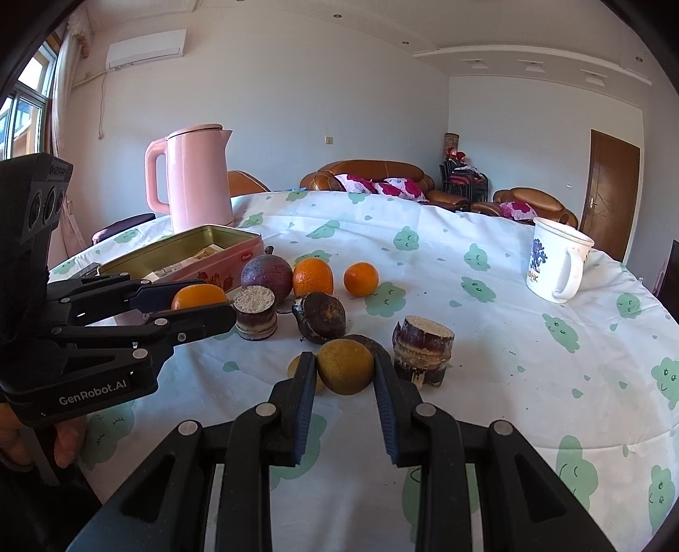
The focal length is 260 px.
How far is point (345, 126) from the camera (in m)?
2.721
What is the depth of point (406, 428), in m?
0.071
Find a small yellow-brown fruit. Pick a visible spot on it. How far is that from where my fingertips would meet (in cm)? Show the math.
Where the fingertips would meet: pixel (344, 364), depth: about 12.9 cm
Small yellow-brown fruit: pixel (345, 367), depth: about 10.7 cm
Forward = object depth - fingertip depth = 10.7 - 12.9 = -2.2 cm
Right of the fingertips: about 0.0 cm
Down from the fingertips: about -0.5 cm
Straight-line distance = sqrt(forward^2 + right^2 + down^2) = sqrt((-2.2)^2 + 0.0^2 + (-0.5)^2) = 2.3 cm
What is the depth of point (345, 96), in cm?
252.7
